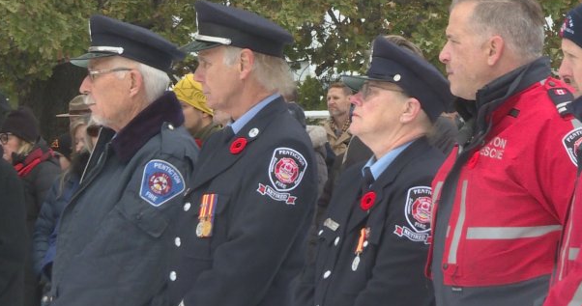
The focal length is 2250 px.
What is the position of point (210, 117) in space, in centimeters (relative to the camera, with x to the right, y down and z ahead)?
(-51, -22, 1409)

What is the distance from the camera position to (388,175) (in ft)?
27.3

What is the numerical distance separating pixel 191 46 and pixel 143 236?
817 mm

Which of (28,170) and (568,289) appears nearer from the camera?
(568,289)

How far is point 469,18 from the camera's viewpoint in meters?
7.78

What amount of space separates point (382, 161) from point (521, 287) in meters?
1.49

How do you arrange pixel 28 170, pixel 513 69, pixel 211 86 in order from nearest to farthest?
pixel 513 69
pixel 211 86
pixel 28 170

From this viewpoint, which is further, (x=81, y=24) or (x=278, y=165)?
(x=81, y=24)

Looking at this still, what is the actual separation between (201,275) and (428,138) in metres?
1.11

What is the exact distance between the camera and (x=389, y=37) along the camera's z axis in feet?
32.3

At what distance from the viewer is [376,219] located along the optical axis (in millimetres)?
8132

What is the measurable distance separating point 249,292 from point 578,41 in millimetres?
2012

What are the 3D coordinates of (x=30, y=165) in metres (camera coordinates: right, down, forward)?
(-1.80, 0.09, 15.55)

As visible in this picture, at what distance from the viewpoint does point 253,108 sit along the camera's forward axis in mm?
8879

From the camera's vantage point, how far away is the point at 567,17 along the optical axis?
6876 mm

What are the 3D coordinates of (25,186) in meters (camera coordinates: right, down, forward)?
(-1.81, 0.23, 15.29)

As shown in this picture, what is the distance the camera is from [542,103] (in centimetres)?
733

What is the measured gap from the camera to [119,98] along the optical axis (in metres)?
9.54

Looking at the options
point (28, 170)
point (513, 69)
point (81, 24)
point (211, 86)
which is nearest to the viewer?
point (513, 69)

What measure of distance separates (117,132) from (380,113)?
146cm

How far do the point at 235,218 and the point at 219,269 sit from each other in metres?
0.31

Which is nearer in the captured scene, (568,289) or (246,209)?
(568,289)

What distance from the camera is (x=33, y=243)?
14810mm
